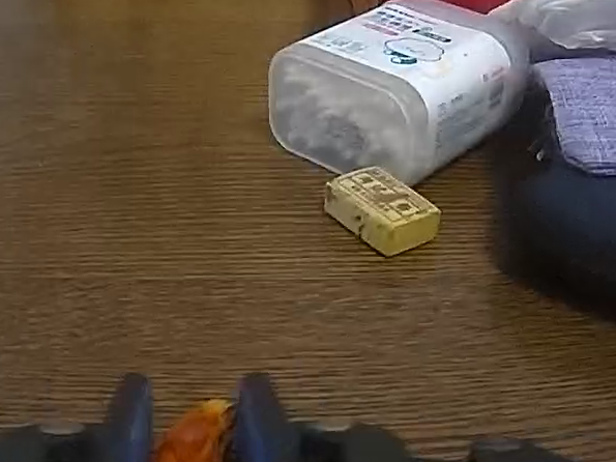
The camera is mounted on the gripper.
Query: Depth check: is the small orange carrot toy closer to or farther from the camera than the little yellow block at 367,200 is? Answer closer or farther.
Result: closer
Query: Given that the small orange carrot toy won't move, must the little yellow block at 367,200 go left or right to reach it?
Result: left
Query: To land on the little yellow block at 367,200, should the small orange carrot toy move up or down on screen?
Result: up
